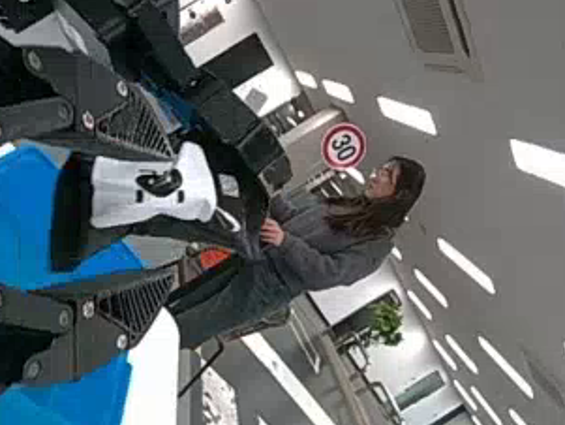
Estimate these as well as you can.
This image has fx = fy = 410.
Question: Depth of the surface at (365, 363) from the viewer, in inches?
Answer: 285.8 inches

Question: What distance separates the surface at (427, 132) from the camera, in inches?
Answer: 158.9 inches

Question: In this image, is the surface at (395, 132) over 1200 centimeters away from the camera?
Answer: No

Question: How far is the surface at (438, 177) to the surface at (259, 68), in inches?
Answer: 149.5 inches

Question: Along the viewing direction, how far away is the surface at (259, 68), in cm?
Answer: 682.4 centimeters

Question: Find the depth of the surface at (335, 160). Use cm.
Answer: 390.4 centimeters

